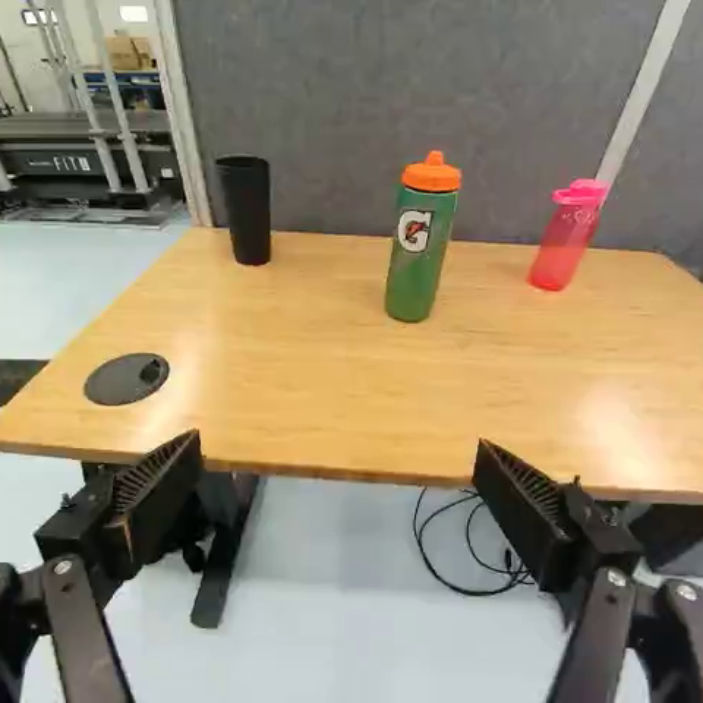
Please check if the green bottle at (413, 257)'s width goes beyond 0.03 m. Answer yes or no.
=> yes
What would a ruler say the green bottle at (413, 257) is, lengthwise?
=> 0.216 m
Hey, how wide's the black cup?
=> 0.075 m
whats closer to the camera the grey partition or the wooden counter
=> the wooden counter
